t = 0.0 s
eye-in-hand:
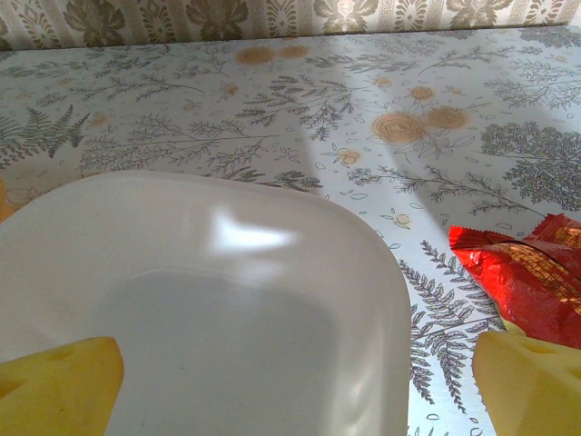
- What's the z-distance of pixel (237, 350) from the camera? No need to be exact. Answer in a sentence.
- The estimated depth of pixel (237, 350) from the camera is 7 inches.
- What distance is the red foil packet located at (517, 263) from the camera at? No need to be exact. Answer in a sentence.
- Relative to the camera, the red foil packet located at (517, 263) sits at a depth of 6 inches.
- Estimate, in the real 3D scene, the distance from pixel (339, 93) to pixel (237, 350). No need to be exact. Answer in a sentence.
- The estimated distance from pixel (237, 350) to pixel (339, 93) is 9 inches.
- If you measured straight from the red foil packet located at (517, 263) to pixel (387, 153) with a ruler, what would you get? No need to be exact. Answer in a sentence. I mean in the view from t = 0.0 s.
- Pixel (387, 153) lies at a distance from the red foil packet located at (517, 263) of about 5 inches.
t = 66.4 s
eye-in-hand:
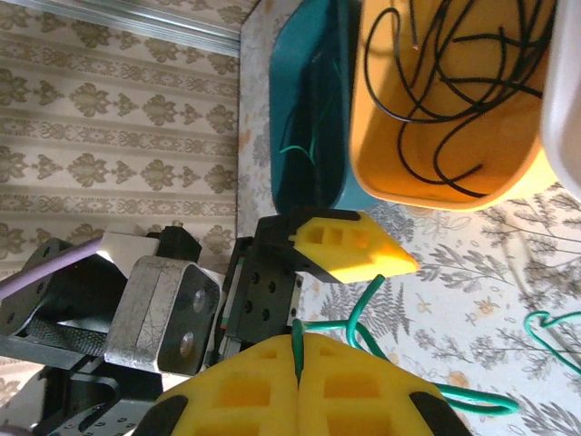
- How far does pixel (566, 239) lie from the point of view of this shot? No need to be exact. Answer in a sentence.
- In this image, the depth of pixel (566, 239) is roughly 9 inches.
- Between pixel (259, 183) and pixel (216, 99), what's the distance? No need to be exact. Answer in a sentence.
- The vector from pixel (259, 183) to pixel (216, 99) has a length of 11 inches.
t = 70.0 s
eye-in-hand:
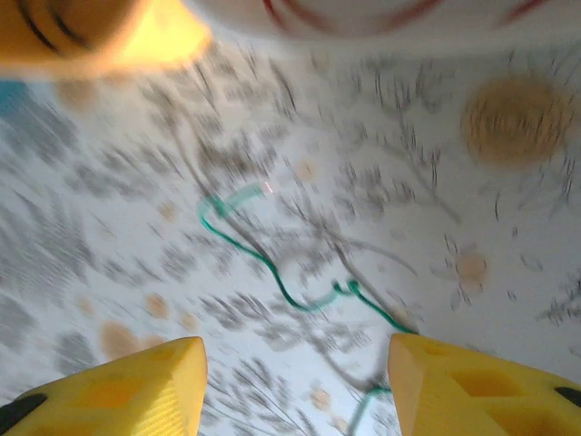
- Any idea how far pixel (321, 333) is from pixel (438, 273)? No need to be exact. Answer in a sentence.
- Taking depth into account, pixel (321, 333) and pixel (438, 273) are 3 inches apart.
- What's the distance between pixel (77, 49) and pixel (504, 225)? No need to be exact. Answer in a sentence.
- From pixel (77, 49) to pixel (504, 225) it is 10 inches.
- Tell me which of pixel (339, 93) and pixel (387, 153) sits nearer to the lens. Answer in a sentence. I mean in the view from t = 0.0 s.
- Weighing pixel (339, 93) against pixel (387, 153) for camera distance, the nearer is pixel (387, 153).
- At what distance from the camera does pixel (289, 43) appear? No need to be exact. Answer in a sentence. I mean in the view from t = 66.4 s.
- Pixel (289, 43) sits 18 inches from the camera.
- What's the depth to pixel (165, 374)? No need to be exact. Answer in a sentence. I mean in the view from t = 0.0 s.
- Pixel (165, 374) is at a depth of 6 inches.
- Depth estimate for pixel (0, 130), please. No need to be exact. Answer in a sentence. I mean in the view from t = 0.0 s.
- Seen from the camera, pixel (0, 130) lies at a depth of 12 inches.
